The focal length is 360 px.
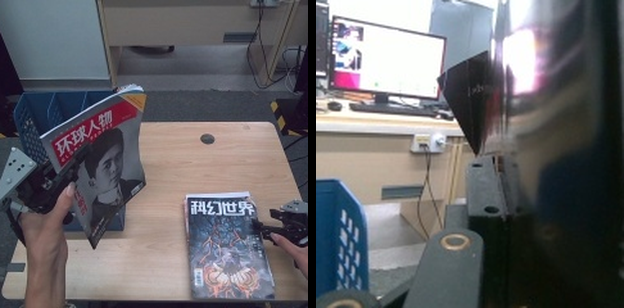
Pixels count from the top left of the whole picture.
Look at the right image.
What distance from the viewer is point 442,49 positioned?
205.9 cm

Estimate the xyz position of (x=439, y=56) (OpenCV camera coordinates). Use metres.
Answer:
(-0.175, -0.559, 2.061)

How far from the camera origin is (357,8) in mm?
4253

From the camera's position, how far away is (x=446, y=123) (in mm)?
1813

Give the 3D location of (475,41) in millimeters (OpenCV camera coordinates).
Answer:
(86, -1697, 5440)

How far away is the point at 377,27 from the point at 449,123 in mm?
626

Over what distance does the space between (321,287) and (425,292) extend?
34.1 cm

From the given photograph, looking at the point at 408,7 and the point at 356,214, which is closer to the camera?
the point at 356,214

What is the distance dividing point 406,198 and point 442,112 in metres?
0.55

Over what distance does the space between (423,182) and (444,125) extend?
30.7cm

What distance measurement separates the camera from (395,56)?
1.93m

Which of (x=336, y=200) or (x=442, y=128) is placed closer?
(x=336, y=200)

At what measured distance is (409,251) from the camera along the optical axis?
195.6cm

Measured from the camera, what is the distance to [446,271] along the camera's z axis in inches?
2.60

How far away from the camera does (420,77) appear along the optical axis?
2.03 meters

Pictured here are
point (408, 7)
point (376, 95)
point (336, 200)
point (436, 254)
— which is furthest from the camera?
point (408, 7)

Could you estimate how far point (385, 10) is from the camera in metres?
4.42
